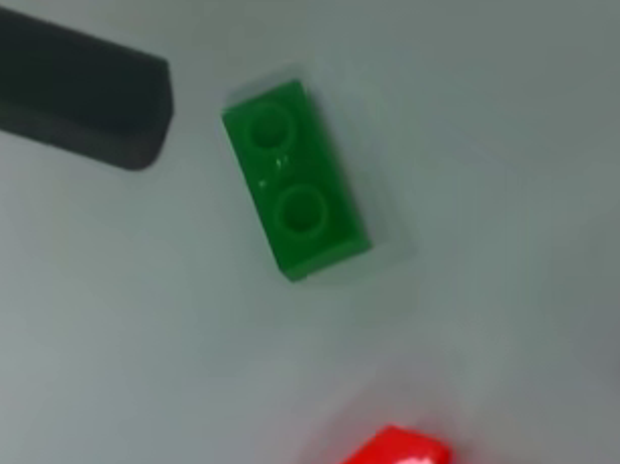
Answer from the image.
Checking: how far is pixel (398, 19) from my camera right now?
0.222m.
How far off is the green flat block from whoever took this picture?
0.211m.
